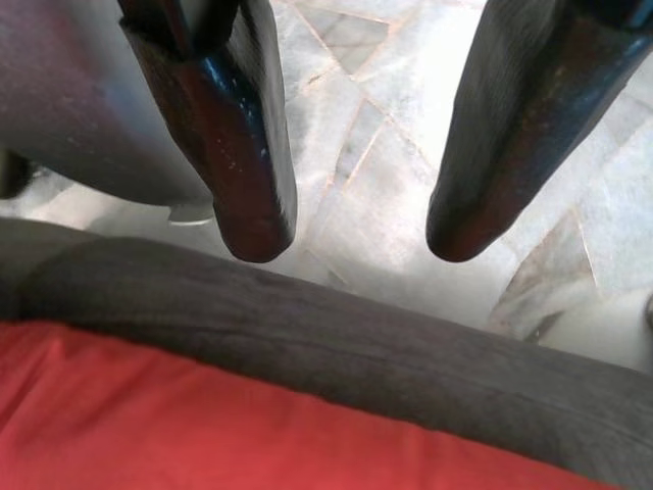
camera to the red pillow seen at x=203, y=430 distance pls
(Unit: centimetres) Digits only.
13.8

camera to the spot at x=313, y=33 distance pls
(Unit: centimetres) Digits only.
60.1

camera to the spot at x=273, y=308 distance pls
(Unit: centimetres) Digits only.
26.9

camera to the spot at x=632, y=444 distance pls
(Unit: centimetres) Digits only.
28.0

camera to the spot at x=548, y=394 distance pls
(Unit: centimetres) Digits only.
28.7

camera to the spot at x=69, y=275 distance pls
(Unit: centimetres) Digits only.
22.8

